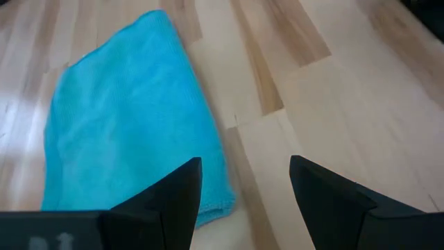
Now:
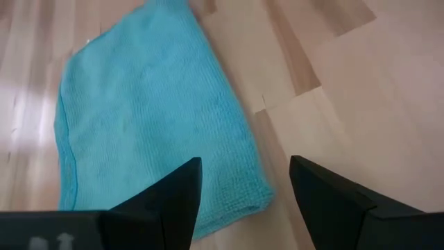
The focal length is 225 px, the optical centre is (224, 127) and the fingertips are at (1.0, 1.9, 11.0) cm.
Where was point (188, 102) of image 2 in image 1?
[169, 116]
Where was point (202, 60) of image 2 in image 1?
[185, 80]
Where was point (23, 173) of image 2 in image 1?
[7, 177]
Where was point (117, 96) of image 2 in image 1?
[106, 107]
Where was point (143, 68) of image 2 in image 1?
[132, 84]
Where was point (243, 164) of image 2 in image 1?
[212, 172]
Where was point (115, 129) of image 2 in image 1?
[102, 137]
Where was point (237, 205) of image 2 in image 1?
[203, 208]
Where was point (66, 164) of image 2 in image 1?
[53, 168]
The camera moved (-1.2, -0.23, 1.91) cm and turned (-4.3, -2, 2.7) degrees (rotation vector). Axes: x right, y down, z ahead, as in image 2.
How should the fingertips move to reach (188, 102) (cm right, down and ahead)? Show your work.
Same point in image 1: (169, 116)
Lens distortion: small, but the shift is too small to rely on once the turn is undone
Estimated depth ≈ 16.3 cm
Right of the camera = (x - centre x) · depth / focal length = (188 - 224) · 16.3 / 225 = -2.6 cm
Down from the camera = (y - centre y) · depth / focal length = (102 - 127) · 16.3 / 225 = -1.8 cm
Offset = (right, down, depth) - fingertips = (-2.6, -1.8, 16.3) - (1.0, 1.9, 11.0) = (-3.6, -3.7, 5.3) cm
Would the fingertips close on that exact spot? no
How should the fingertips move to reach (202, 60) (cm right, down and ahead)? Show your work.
Same point in image 1: (185, 80)
Lens distortion: small
With the camera's turn undone = (185, 80) rotated by (4.3, 2, -2.7) degrees = (190, 64)
Shift in x = 190 - 202 = -12 px
Pixels from centre = 190 - 224 = -34 px
Depth = (focal length · move right - pixels from centre · move ahead) / shift = (225 · (-1.2) - (-34) · 1.91) / (-12) = (-270 - (-64.94)) / (-12) = -205.06 / (-12) = 17.1 cm
Right of the camera = (x - centre x) · depth / focal length = (202 - 224) · 17.1 / 225 = -1.7 cm
Down from the camera = (y - centre y) · depth / focal length = (60 - 127) · 17.1 / 225 = -5.1 cm
Offset = (right, down, depth) - fingertips = (-1.7, -5.1, 17.1) - (1.0, 1.9, 11.0) = (-2.7, -7.0, 6.1) cm
Would the fingertips close on that exact spot? no
